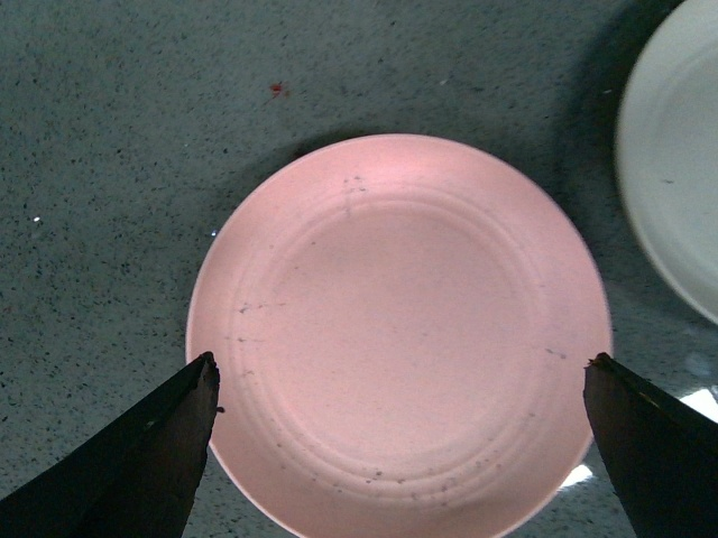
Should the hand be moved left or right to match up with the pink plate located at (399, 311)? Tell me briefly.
Going by the photo, right.
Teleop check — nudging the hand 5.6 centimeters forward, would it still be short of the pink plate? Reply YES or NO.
YES
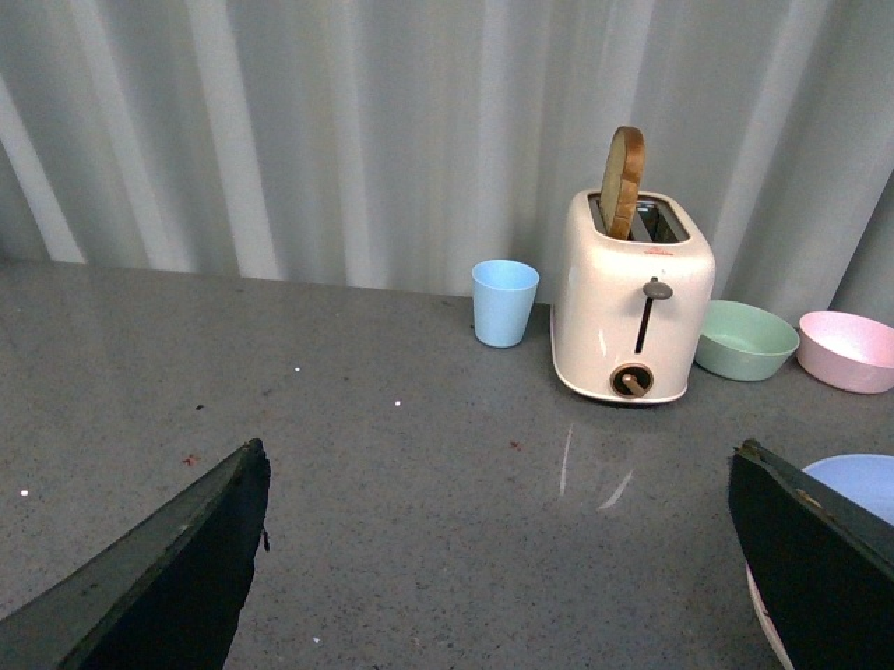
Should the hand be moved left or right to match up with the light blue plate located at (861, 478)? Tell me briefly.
Going by the photo, right.
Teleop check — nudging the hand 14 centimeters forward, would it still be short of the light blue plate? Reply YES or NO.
YES
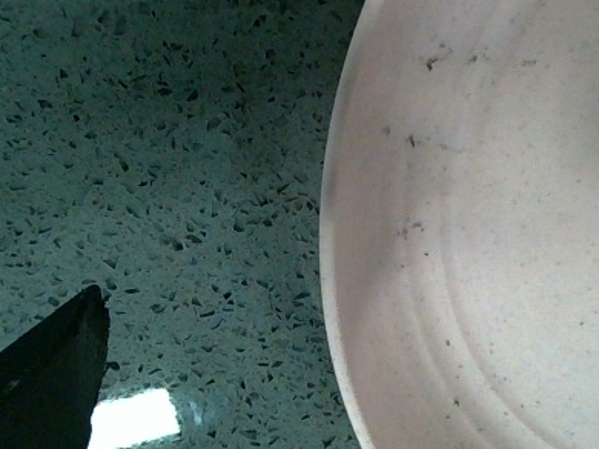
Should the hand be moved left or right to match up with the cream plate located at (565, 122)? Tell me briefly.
Going by the photo, right.
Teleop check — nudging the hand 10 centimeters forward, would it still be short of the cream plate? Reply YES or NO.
NO
